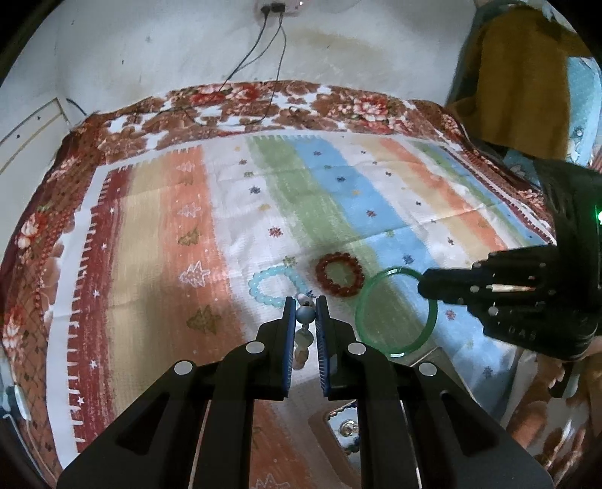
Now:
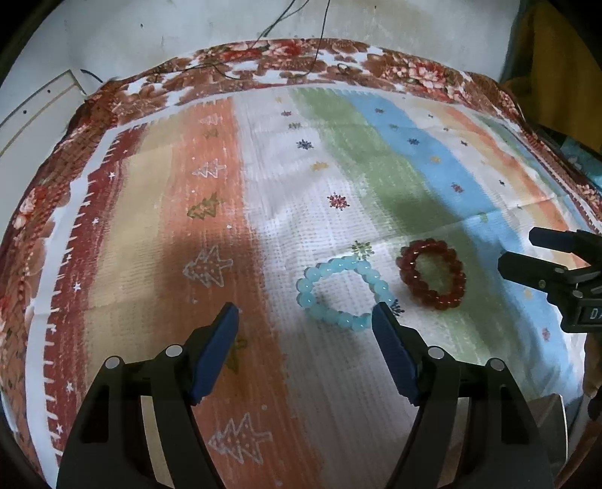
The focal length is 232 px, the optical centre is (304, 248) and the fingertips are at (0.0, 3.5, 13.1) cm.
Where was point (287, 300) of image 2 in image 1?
[243, 293]
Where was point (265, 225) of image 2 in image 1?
[228, 248]
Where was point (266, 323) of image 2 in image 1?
[232, 306]
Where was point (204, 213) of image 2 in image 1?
[189, 242]
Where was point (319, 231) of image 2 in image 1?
[262, 251]
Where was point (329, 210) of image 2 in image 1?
[269, 237]
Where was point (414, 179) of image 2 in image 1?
[334, 211]
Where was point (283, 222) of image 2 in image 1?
[239, 246]
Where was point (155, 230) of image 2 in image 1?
[155, 252]
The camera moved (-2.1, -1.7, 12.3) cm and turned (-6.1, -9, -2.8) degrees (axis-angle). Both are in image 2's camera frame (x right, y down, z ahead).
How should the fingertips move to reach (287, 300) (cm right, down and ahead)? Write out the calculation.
Match in image 1: (243, 293)
Lens distortion: small
Corrected for the turn = (243, 293) rotated by (6.1, 9, 2.8) degrees = (280, 265)
Parallax in y = 265 - 300 = -35 px
Pixels from centre = 265 - 248 = 17 px
Depth = (focal length · move down - pixels from centre · move ahead) / parallax = (232 · (-1.7) - 17 · 12.3) / (-35) = (-394.4 - 209.1) / (-35) = -603.5 / (-35) = 17.2 cm
Right of the camera ≈ -1.3 cm
Down from the camera ≈ 4.0 cm
Offset = (right, down, depth) - fingertips = (-1.3, 4.0, 17.2) - (0.0, 3.5, 13.1) = (-1.3, 0.5, 4.1) cm
Between the fingers? no
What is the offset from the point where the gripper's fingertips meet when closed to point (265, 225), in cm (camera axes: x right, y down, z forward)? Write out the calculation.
Match in image 1: (228, 248)
Lens distortion: small
Corrected for the turn = (228, 248) rotated by (6.1, 9, 2.8) degrees = (267, 221)
Parallax in y = 221 - 225 = -4 px, too small to triangulate
Estimated depth ≈ 20.6 cm
Right of the camera = (x - centre x) · depth / focal length = (265 - 304) · 20.6 / 232 = -3.5 cm
Down from the camera = (y - centre y) · depth / focal length = (225 - 248) · 20.6 / 232 = -2.0 cm
Offset = (right, down, depth) - fingertips = (-3.5, -2.0, 20.6) - (0.0, 3.5, 13.1) = (-3.5, -5.5, 7.5) cm
Between the fingers? no
